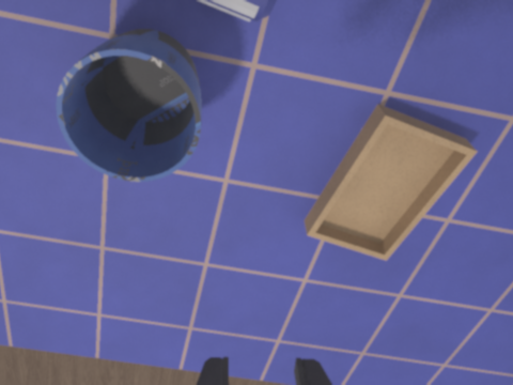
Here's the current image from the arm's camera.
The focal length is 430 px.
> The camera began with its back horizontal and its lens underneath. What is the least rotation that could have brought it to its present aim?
Approx. 35 deg
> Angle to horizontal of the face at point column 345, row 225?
Approx. 1 deg
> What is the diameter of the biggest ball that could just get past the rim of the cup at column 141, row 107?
Approx. 4.5 cm
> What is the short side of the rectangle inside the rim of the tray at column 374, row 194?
Approx. 3.9 cm
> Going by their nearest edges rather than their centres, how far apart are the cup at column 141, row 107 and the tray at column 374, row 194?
Approx. 7.2 cm
